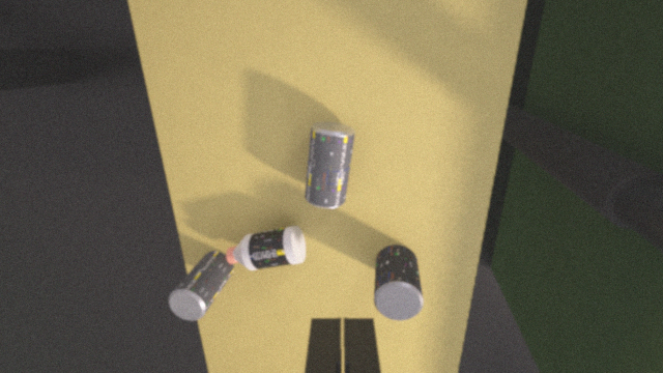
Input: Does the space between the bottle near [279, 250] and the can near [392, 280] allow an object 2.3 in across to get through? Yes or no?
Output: Yes.
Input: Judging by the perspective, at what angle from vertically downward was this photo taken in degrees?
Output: Approximately 24 deg.
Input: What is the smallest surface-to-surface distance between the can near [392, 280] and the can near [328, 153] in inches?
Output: Approximately 4.7 in.
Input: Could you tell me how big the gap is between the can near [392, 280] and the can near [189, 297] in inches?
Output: Approximately 11.0 in.
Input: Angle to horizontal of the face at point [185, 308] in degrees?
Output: Approximately 0 deg.
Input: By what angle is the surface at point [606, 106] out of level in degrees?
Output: Approximately 90 deg.
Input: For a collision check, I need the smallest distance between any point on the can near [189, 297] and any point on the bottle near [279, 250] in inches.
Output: Approximately 1.0 in.
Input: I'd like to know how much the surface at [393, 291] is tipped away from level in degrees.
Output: Approximately 1 deg.
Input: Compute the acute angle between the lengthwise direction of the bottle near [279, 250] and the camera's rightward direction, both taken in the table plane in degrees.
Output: Approximately 16 deg.
